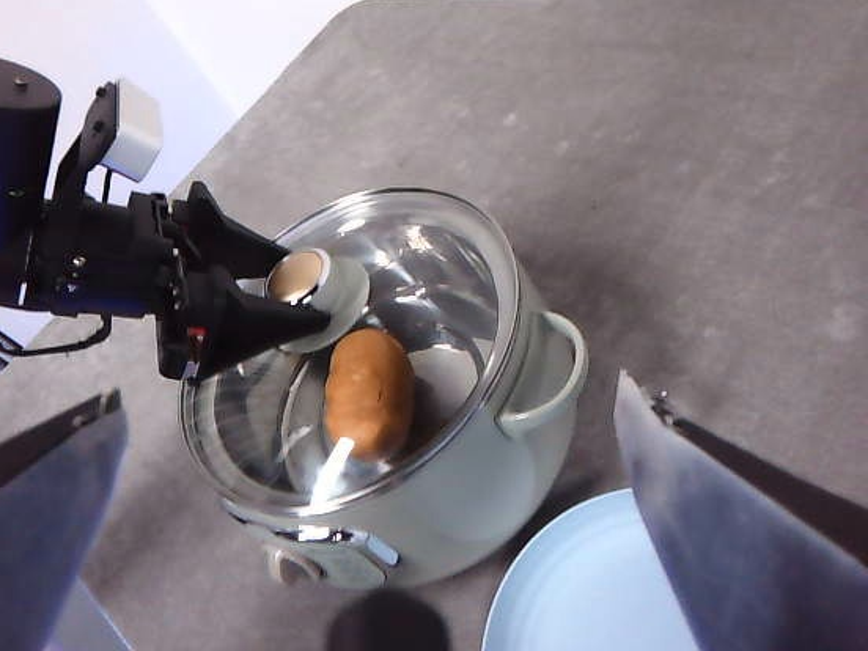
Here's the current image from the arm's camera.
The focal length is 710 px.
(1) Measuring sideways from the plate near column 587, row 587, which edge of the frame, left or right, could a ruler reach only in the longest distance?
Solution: left
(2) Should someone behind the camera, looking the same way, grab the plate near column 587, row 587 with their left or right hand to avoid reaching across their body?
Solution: right
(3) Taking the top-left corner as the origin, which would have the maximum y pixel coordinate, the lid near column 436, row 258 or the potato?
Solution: the potato
